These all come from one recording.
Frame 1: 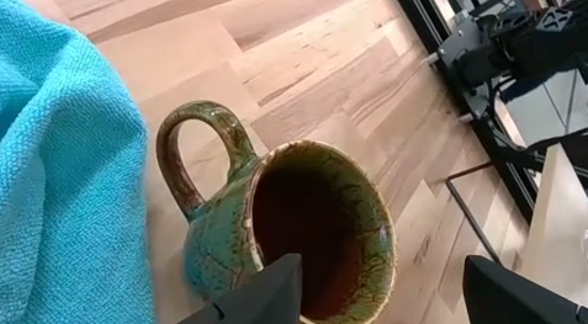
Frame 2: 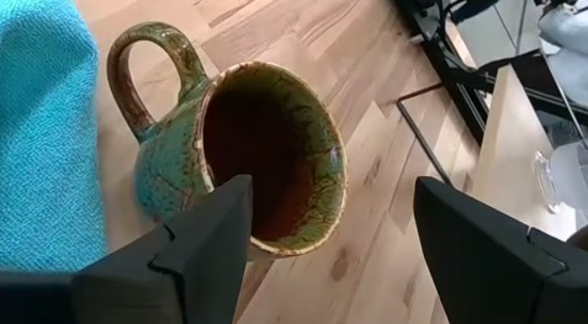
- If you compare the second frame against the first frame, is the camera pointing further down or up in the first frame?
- up
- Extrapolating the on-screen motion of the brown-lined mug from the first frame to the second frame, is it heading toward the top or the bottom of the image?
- the top
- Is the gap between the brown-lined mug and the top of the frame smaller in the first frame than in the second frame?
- no
